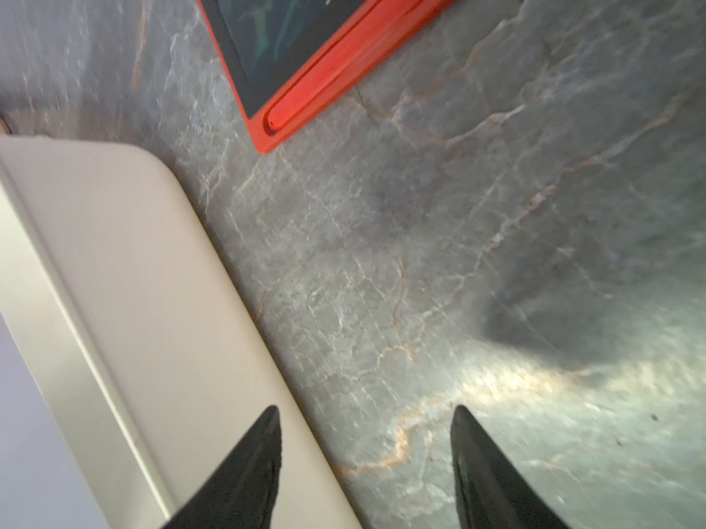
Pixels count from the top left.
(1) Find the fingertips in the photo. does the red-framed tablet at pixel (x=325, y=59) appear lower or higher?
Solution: higher
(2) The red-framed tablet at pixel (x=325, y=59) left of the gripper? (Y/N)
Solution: Y
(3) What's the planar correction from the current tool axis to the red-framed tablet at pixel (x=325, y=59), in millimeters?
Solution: 15 millimeters left; 100 millimeters up
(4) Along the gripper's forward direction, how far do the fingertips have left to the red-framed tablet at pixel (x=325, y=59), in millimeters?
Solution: 70 millimeters
